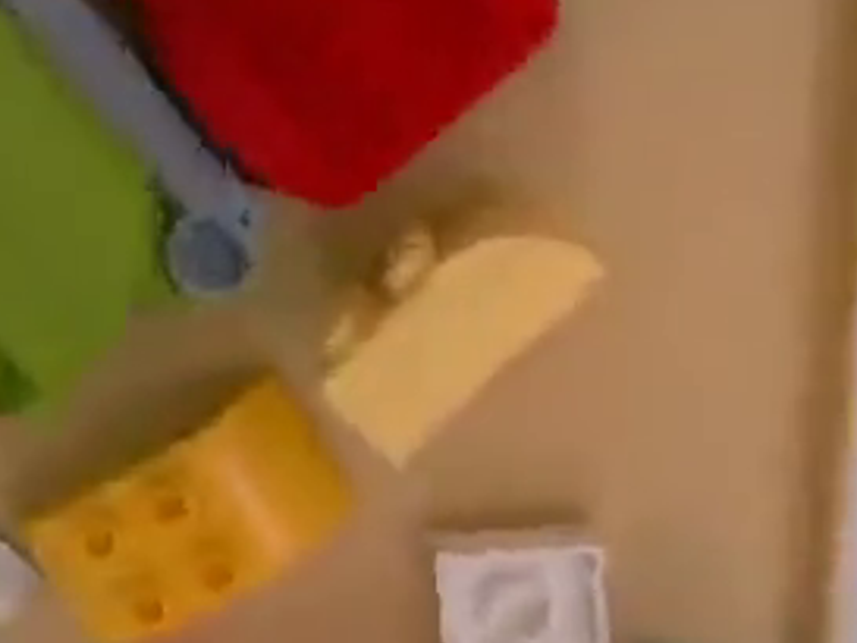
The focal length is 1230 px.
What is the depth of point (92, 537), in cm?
23.3
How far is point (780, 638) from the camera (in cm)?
25.0
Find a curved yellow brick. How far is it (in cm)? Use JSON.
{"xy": [186, 519], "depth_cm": 22.9}
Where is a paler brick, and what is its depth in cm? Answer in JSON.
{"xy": [459, 334], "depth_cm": 19.9}
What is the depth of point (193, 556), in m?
0.231
